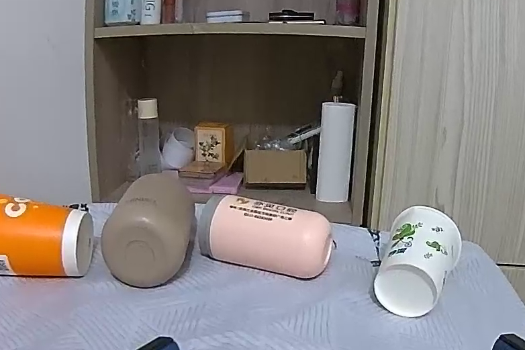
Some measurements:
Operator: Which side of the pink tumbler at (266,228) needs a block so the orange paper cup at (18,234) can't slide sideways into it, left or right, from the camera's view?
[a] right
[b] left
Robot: [b] left
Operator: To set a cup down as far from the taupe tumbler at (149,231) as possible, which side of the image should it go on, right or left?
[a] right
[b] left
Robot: [a] right
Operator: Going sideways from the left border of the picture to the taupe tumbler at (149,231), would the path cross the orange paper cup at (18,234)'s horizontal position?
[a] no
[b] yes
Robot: [b] yes
